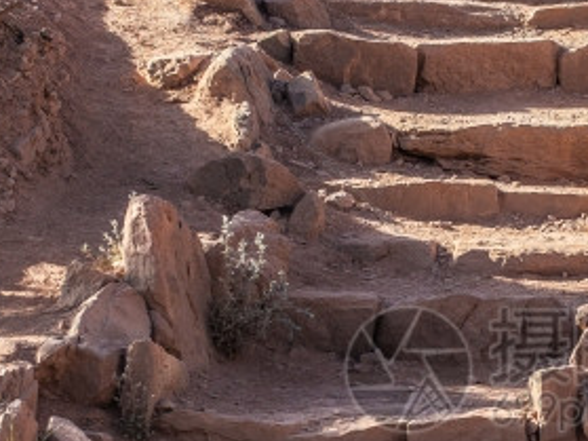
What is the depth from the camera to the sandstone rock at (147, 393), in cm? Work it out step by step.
Edge pixels: (175, 355), (123, 428)
True size across the line of sight ≈ 32.2 cm
Apparent size = √((175 − 123)² + (428 − 355)²) = 90 px
Focal length ≈ 1840 px
Distance = focal length × true size / apparent size = 1840 × 32.2 / 90 = 658.3 cm
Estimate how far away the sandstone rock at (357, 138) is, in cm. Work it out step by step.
Edge pixels: (309, 142), (394, 142)
True size across the line of sight ≈ 41.3 cm
Apparent size = 394 − 309 = 85 px
Distance = focal length × true size / apparent size = 1840 × 41.3 / 85 = 894.0 cm
